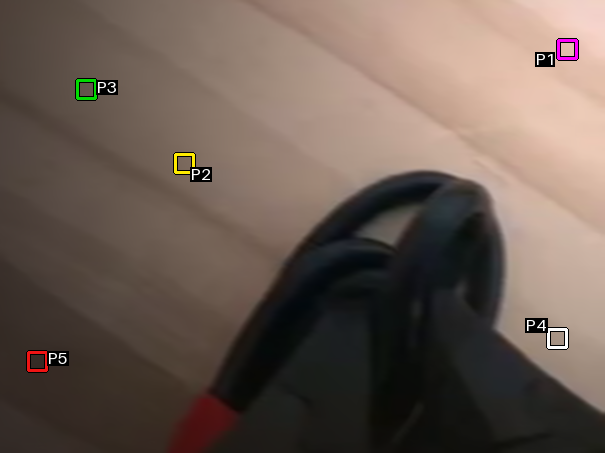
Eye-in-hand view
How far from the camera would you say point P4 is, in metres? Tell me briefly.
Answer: Point P4 appears at a camera distance of 0.110 m.
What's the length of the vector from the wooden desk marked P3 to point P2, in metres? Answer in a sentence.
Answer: The vector from the wooden desk marked P3 to point P2 has a length of 0.020 m.
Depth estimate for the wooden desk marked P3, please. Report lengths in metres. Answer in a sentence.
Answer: In camera coordinates, the wooden desk marked P3 has a depth of 0.107 m.
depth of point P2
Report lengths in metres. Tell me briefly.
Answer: The scene depth at point P2 is 0.107 m.
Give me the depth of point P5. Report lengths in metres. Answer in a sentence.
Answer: In camera coordinates, point P5 has a depth of 0.107 m.
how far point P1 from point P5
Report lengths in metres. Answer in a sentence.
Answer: distance from point P1 to point P5 is roughly 0.104 m
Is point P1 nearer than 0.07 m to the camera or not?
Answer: nope
